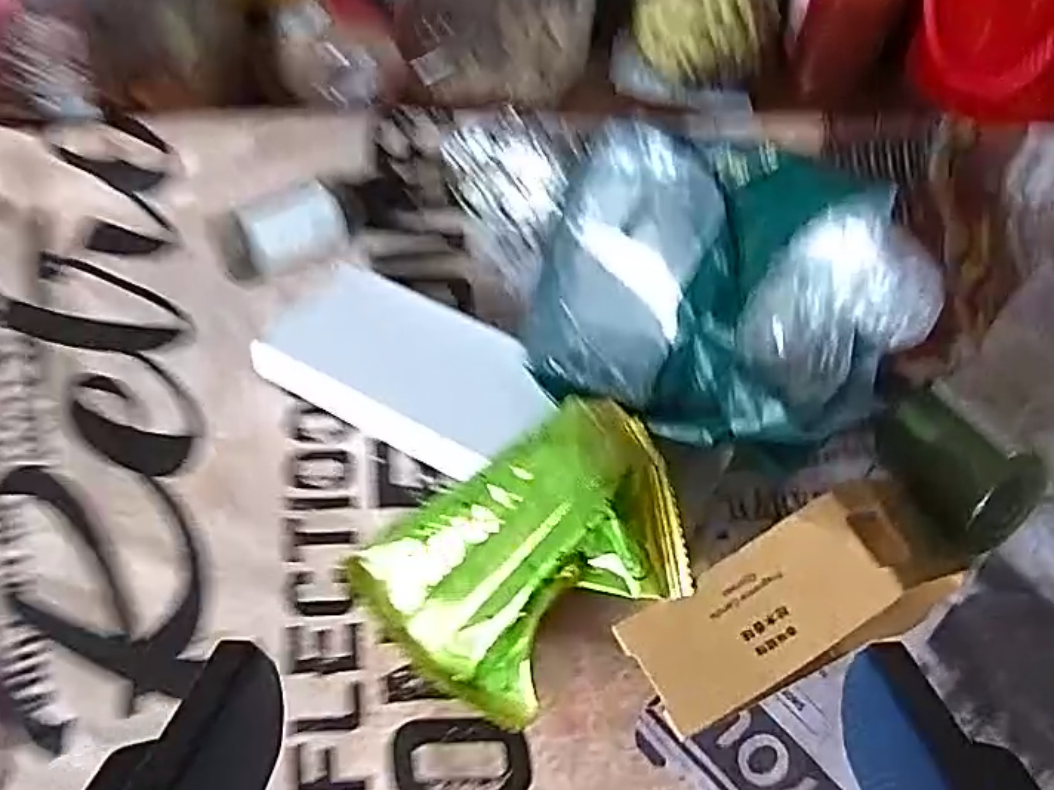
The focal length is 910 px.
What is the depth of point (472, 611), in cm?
25.2
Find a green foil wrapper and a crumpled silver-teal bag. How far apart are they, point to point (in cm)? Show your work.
Green foil wrapper: pixel (521, 540), depth ≈ 25.1 cm
Crumpled silver-teal bag: pixel (729, 304), depth ≈ 27.4 cm
Offset across the image ≈ 9.3 cm
Depth offset = 27.4 - 25.1 = 2.3 cm
Distance = √(offset across the image² + depth offset²) = √(9.3² + 2.3²) = 9.6 cm
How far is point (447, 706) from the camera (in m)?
0.255
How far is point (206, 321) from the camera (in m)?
0.325
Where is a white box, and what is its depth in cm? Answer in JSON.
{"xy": [395, 363], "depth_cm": 30.6}
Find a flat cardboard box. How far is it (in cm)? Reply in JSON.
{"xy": [780, 622], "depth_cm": 24.9}
